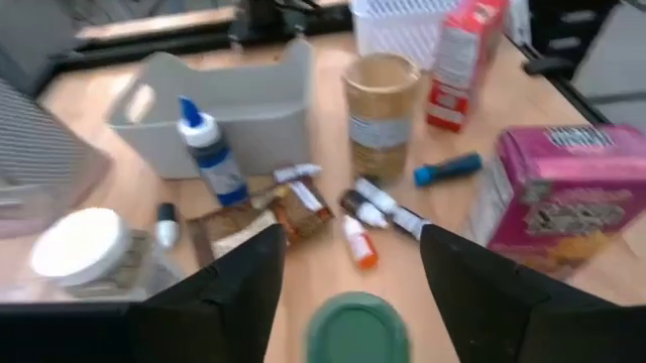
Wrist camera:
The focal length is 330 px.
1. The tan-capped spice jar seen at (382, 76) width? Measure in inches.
2 inches, roughly.
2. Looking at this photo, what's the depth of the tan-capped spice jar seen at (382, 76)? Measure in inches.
Somewhere near 11 inches.
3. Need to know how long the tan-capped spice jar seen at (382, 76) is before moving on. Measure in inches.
I make the tan-capped spice jar seen at (382, 76) about 4 inches.
